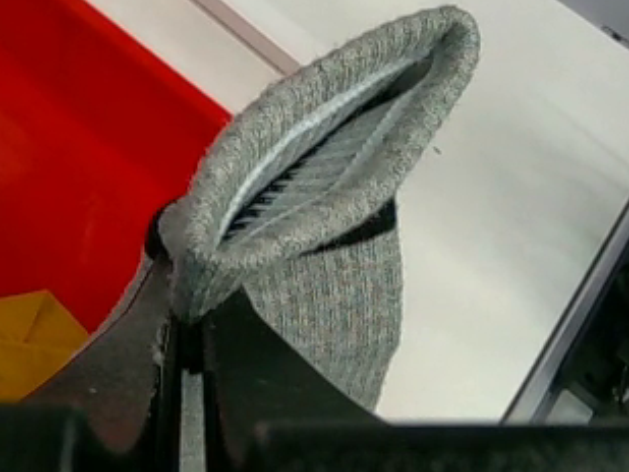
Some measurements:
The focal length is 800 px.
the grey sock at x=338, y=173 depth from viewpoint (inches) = 5.0
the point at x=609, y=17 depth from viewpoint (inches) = 30.9
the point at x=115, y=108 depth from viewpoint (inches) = 18.9
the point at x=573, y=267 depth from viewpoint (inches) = 23.0
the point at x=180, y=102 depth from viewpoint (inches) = 17.6
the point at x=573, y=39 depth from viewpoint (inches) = 28.0
